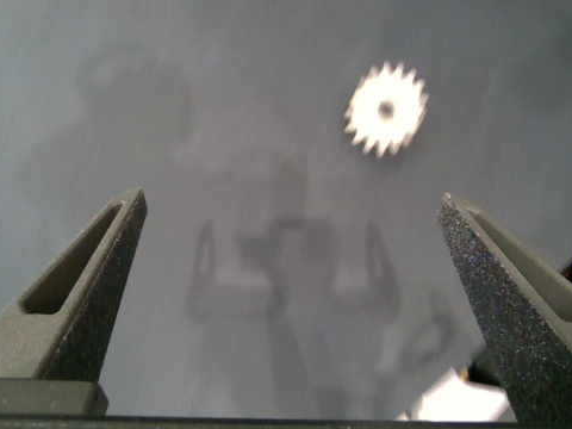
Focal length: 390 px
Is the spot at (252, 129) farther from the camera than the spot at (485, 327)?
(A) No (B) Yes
(B)
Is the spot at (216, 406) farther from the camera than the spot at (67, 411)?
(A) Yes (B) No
(A)
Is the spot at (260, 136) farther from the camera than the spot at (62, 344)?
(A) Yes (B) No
(A)
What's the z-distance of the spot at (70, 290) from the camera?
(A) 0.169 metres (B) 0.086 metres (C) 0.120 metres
(B)
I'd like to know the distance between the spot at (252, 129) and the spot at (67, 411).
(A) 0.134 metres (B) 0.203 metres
(B)
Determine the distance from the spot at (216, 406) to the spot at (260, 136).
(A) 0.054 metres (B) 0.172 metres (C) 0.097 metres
(B)
